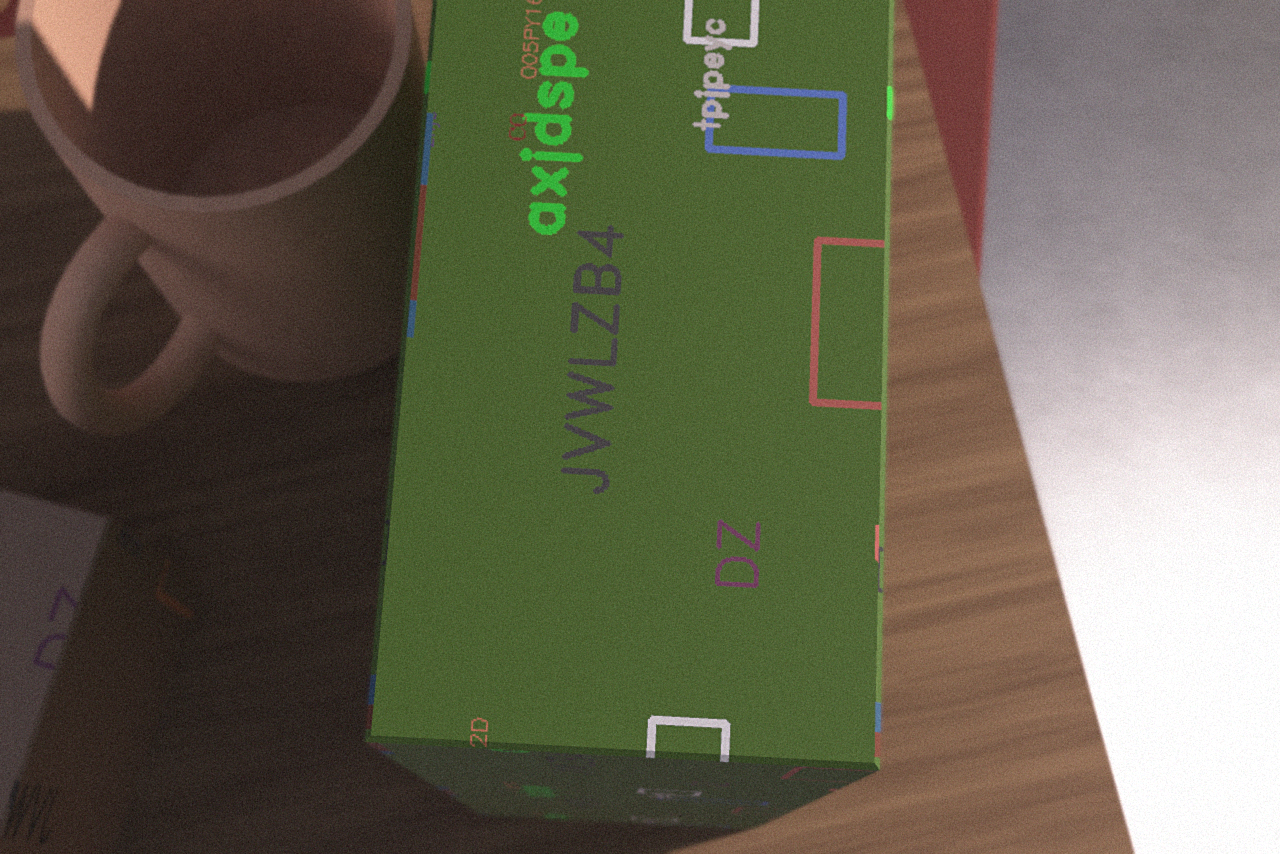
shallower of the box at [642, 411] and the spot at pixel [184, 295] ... The box at [642, 411].
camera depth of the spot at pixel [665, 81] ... 24.2 cm.
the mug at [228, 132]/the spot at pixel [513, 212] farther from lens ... The mug at [228, 132].
